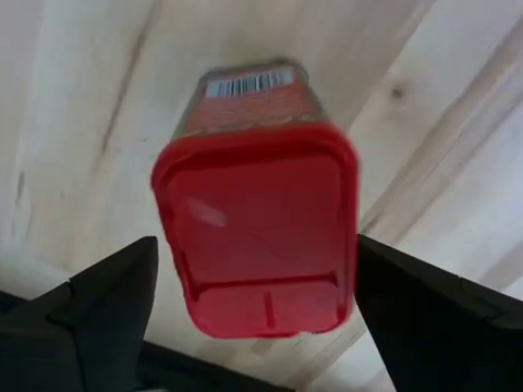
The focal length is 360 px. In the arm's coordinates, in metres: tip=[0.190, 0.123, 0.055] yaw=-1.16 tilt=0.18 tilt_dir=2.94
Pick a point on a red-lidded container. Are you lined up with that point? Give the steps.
Red-lidded container: at (256, 212)
Spot straight below the gripper: (261, 253)
Gap right in the image: about -0.002 m
Gap up in the image: about 0.025 m
Image right, in the arm's axes = (cos(yaw), sin(yaw)) = (cos(-1.16), sin(-1.16)) = (0.399, -0.917)
Image up, in the arm's axes = (-sin(yaw), cos(yaw)) = (0.917, 0.399)
Move = gap right * image right + gap up * image up = -0.002 * (0.399, -0.917) + 0.025 * (0.917, 0.399) = (0.022, 0.012) m
Target = tip + move = (0.190, 0.123) + (0.022, 0.012) = (0.212, 0.135) m
Distance to move = sqrt(0.022^2 + 0.012^2) = 0.025 m
Lined up (within 0.02 m)? 0.025 >= 0.02, so no
